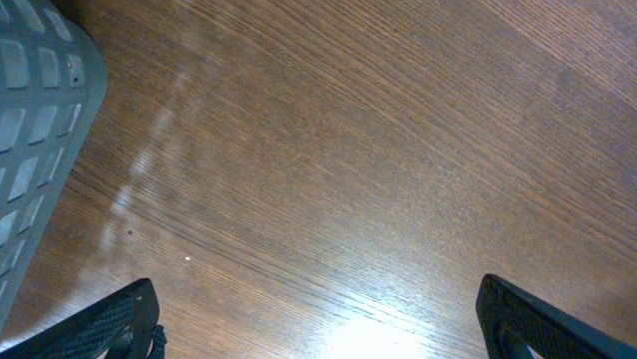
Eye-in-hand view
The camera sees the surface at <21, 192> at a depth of 18.2 cm.
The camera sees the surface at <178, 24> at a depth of 22.9 cm.
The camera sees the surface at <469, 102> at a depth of 24.8 cm.
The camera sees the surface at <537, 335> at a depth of 7.0 cm.
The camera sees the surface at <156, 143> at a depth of 25.0 cm.
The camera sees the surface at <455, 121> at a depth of 25.2 cm.
